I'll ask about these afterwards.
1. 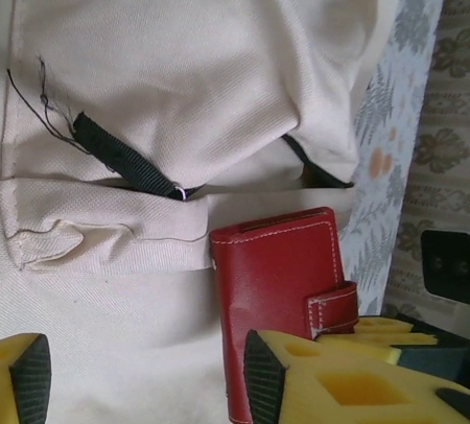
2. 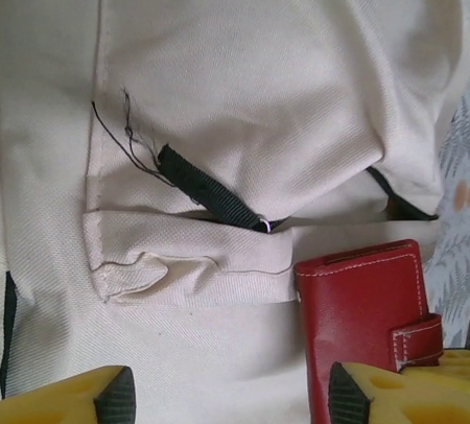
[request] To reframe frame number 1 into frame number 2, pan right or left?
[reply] Left
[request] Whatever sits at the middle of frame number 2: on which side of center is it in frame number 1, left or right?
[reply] Left
